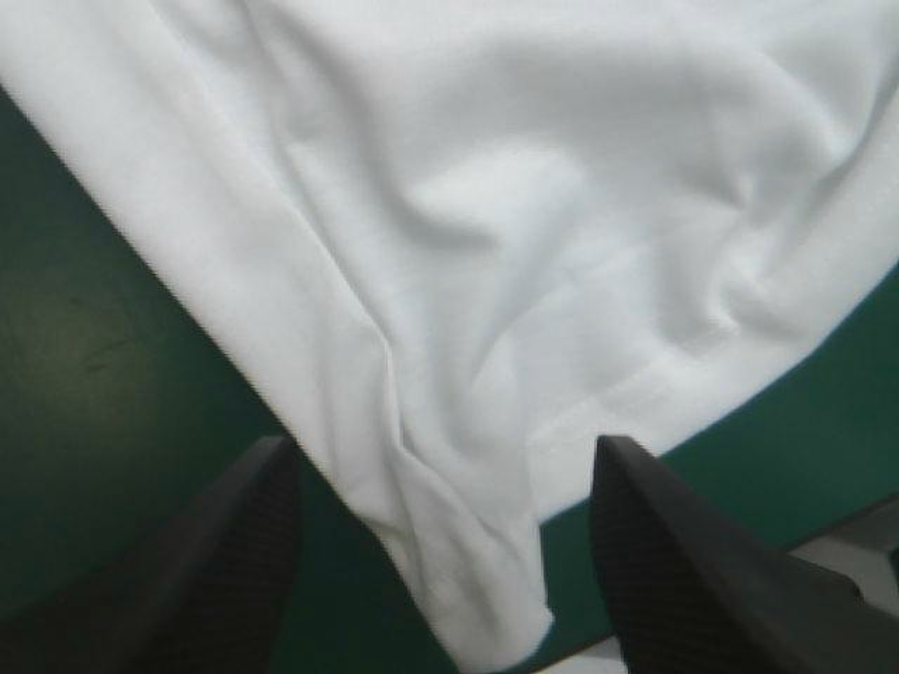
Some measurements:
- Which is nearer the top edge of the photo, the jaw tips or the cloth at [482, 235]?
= the cloth at [482, 235]
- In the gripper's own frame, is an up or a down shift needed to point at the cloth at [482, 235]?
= up
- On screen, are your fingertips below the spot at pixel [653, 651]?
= no
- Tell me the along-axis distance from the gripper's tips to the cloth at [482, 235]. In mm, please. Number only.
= 47
